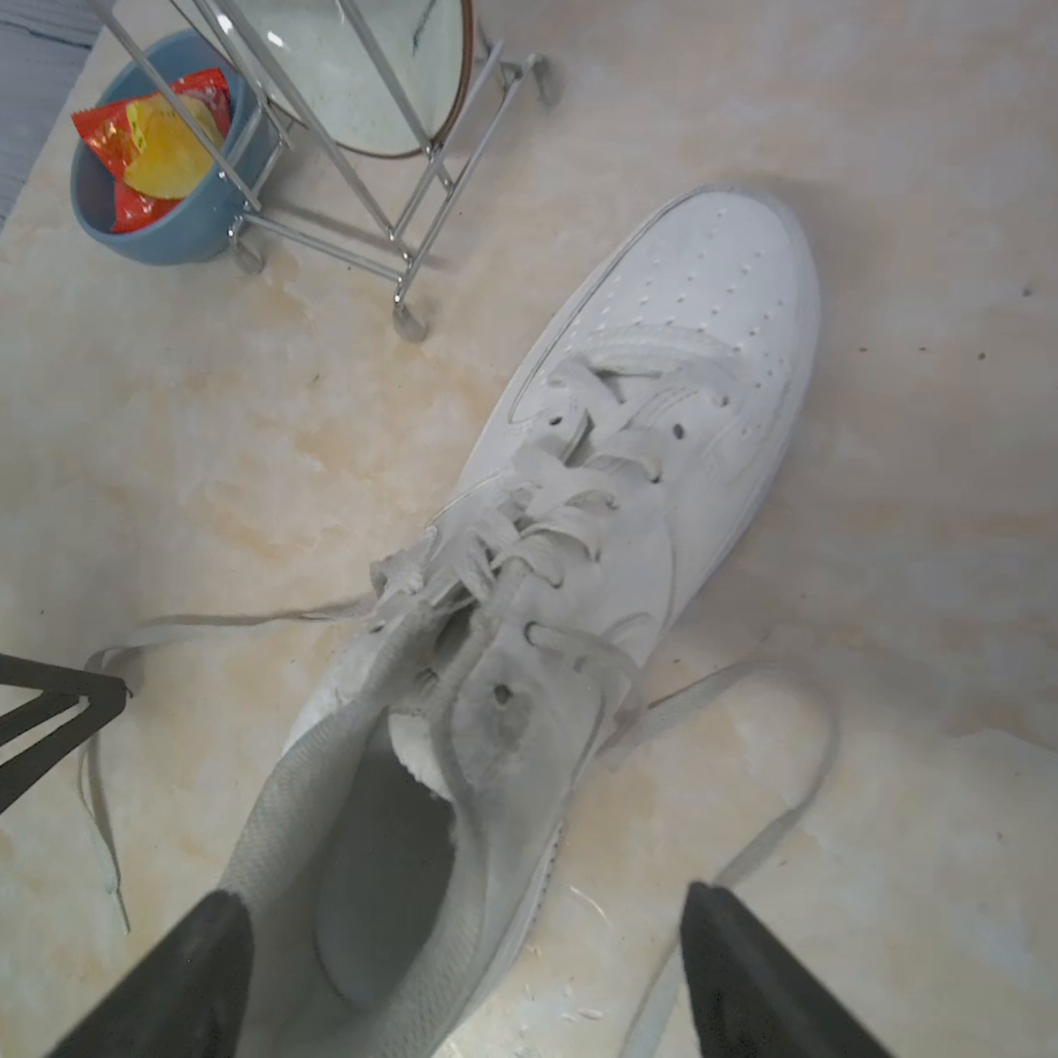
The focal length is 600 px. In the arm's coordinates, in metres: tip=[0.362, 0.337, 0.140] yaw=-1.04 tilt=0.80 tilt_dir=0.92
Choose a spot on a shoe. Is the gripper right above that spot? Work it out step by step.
Shoe: pixel (650, 428)
Going straight down, the gripper lands at: (599, 812)
Offset right in the picture ≈ 0.028 m
Offset up in the picture ≈ 0.107 m
Picture right, in the arm's axes = (cos(yaw), sin(yaw)) = (cos(-1.04), sin(-1.04)) = (0.506, -0.862)
Picture up, in the arm's axes = (-sin(yaw), cos(yaw)) = (0.862, 0.506)
Move = offset right * picture right + offset up * picture up = 0.028 * (0.506, -0.862) + 0.107 * (0.862, 0.506) = (0.106, 0.030) m
New position = tip + move = (0.362, 0.337) + (0.106, 0.030) = (0.468, 0.367) m
Length of the move = sqrt(0.106^2 + 0.030^2) = 0.110 m
Lined up (within 0.02 m)? 0.110 >= 0.02, so no
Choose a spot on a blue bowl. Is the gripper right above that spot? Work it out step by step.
Blue bowl: pixel (164, 188)
Going straight down, the gripper lands at: (599, 812)
Offset right in the picture ≈ -0.198 m
Offset up in the picture ≈ 0.274 m
Picture right, in the arm's axes = (cos(yaw), sin(yaw)) = (cos(-1.04), sin(-1.04)) = (0.506, -0.862)
Picture up, in the arm's axes = (-sin(yaw), cos(yaw)) = (0.862, 0.506)
Move = offset right * picture right + offset up * picture up = -0.198 * (0.506, -0.862) + 0.274 * (0.862, 0.506) = (0.136, 0.309) m
New position = tip + move = (0.362, 0.337) + (0.136, 0.309) = (0.498, 0.646) m
Length of the move = sqrt(0.136^2 + 0.309^2) = 0.338 m
Lined up (within 0.02 m)? 0.338 >= 0.02, so no
